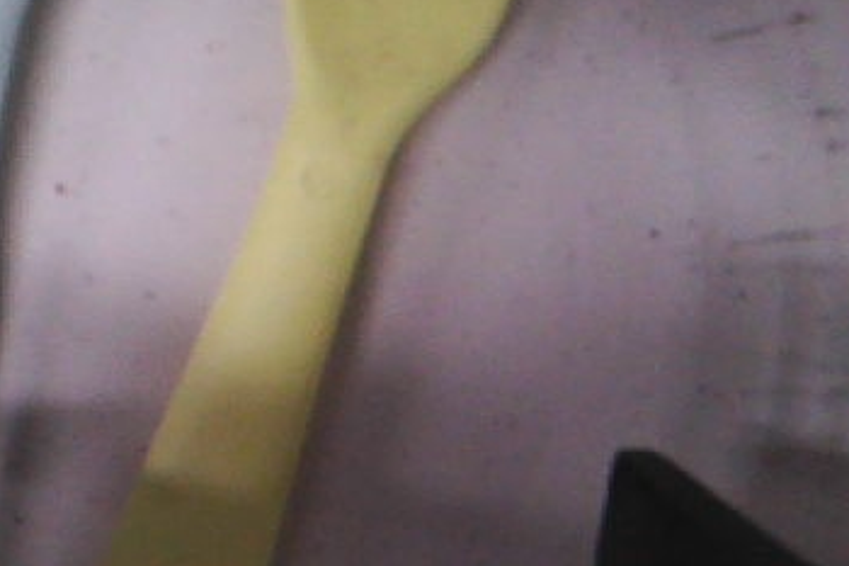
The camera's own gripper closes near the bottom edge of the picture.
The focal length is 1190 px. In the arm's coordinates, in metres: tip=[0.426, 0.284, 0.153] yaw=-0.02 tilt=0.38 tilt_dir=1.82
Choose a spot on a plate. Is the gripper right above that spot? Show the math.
Plate: at (716, 222)
Spot straight below the gripper: (308, 503)
Error right in the image ≈ 0.046 m
Error up in the image ≈ 0.032 m
Image right, in the arm's axes = (cos(yaw), sin(yaw)) = (cos(-0.02), sin(-0.02)) = (1.000, -0.020)
Image up, in the arm's axes = (-sin(yaw), cos(yaw)) = (0.020, 1.000)
Move = error right × image right + error up × image up = 0.046 × (1.000, -0.020) + 0.032 × (0.020, 1.000) = (0.047, 0.031) m
New position = tip + move = (0.426, 0.284) + (0.047, 0.031) = (0.473, 0.315) m
Distance to move = √(0.047² + 0.031²) = 0.056 m
Lined up (within 0.02 m)? 0.056 ≥ 0.02, so no
